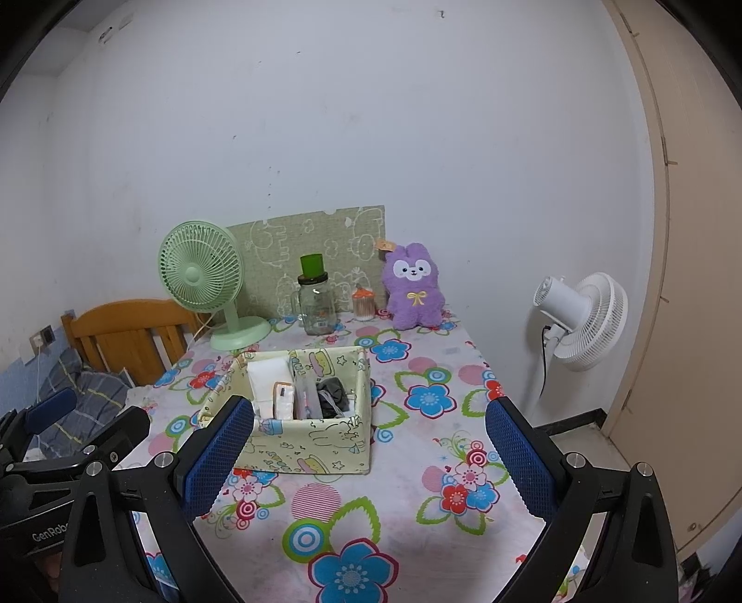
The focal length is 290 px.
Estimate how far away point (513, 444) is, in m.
0.081
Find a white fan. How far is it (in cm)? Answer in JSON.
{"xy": [588, 315], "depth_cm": 58.1}
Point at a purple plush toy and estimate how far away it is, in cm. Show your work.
Pixel: (411, 273)
Opposite edges: (388, 291), (437, 282)
Size in the image = √((437 - 388)² + (291 - 282)²) = 50 px
Physical size ≈ 11.9 cm
Distance from the camera = focal length × physical size / size in the image = 290 × 11.9 / 50 = 69.0 cm
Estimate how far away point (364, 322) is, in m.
0.711
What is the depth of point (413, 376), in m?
0.485
